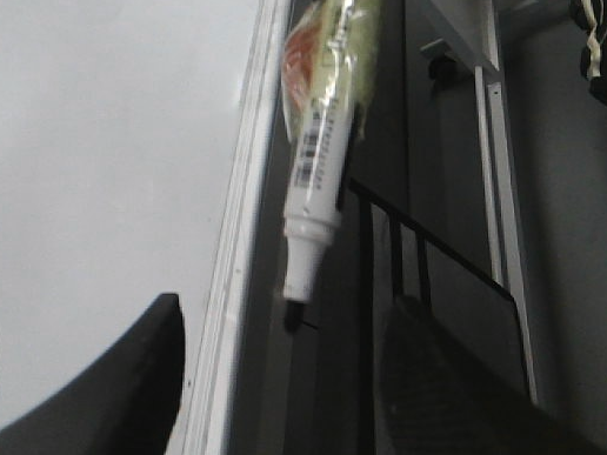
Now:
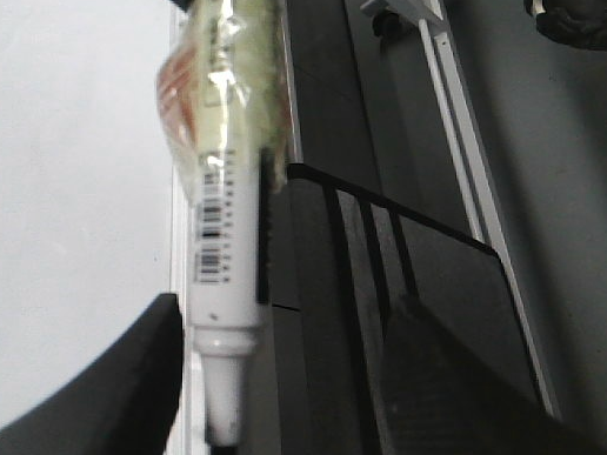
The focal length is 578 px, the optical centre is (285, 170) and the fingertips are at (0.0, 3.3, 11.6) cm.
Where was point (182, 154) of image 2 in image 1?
[296, 100]
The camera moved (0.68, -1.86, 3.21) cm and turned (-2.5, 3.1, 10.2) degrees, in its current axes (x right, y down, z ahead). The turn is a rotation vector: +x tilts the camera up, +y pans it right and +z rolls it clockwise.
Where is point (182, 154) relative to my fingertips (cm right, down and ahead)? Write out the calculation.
Match in image 1: (296, 100)
Lens distortion: small
Without the rotation = (296, 100) rotated by (2.5, -3.1, -10.2) degrees = (250, 76)
Shift in y = 76 - 154 = -78 px
Pixels from centre = 76 - 170 = -94 px
Depth = (focal length × move down - pixels from centre × move ahead) / shift = (578 × (-1.86) - (-94) × 3.21) / (-78) = (-1075.08 - (-301.74)) / (-78) = -773.34 / (-78) = 9.9 cm
Right of the camera = (x - centre x) × depth / focal length = (182 - 285) × 9.9 / 578 = -1.8 cm
Down from the camera = (y - centre y) × depth / focal length = (154 - 170) × 9.9 / 578 = -0.3 cm
From the fingertips = (right, down, depth) - fingertips = (-1.8, -0.3, 9.9) - (0.0, 3.3, 11.6) = (-1.8, -3.6, -1.7) cm
Is that point where the fingertips would close? no
